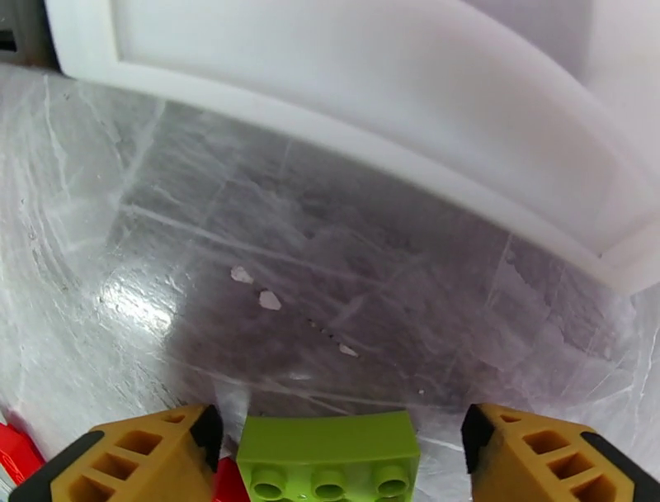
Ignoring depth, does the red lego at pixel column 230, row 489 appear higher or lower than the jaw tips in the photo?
lower

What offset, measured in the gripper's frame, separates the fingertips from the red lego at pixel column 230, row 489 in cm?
3.7 centimeters left / 2.2 centimeters down / 1.5 centimeters back

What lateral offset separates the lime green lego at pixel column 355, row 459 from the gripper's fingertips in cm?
0.2 centimeters right

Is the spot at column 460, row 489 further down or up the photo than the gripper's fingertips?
down

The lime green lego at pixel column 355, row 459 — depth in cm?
~7.5 centimeters

